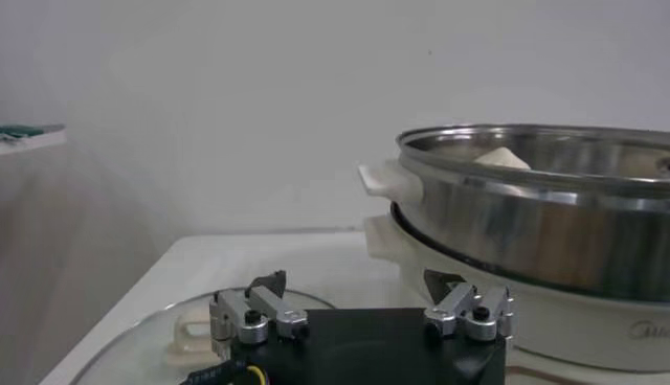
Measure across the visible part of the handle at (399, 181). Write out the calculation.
Physical span ≈ 4.9 cm
Endpoints: (362, 181), (421, 181)
Span in pixels = 421 − 362 = 59 px
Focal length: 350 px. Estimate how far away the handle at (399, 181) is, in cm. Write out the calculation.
Distance = focal length × physical span / span in pixels = 350 × 4.9 / 59 = 29.1 cm
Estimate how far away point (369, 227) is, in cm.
35.0
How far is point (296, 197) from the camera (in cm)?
65.2
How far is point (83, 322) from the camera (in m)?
0.71
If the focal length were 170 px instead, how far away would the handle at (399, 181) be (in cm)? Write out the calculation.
Distance = focal length × physical span / span in pixels = 170 × 4.9 / 59 = 14.1 cm
